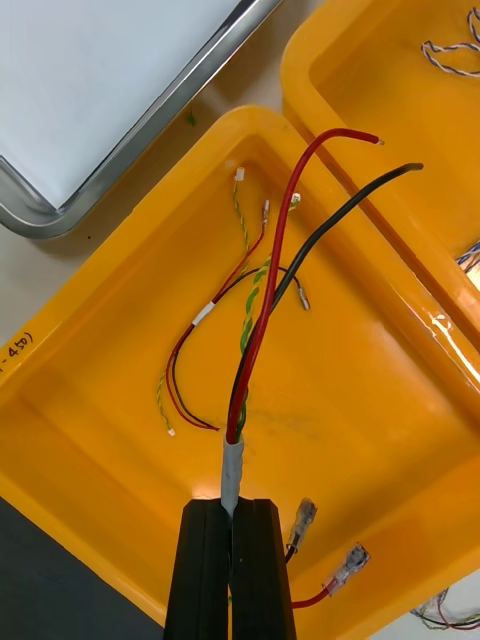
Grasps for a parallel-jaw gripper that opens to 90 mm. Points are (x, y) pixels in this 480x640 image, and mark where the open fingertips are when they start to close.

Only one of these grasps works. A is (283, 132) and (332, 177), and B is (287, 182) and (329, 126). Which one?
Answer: A

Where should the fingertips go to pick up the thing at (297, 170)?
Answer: [[284, 141], [324, 175]]

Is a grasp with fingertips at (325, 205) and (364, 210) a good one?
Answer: No

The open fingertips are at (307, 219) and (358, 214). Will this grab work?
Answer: No

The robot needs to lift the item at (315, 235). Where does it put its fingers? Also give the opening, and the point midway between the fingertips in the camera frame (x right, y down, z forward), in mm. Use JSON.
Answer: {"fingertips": [[328, 188], [359, 227]], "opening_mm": 27, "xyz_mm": [61, -60, 214]}

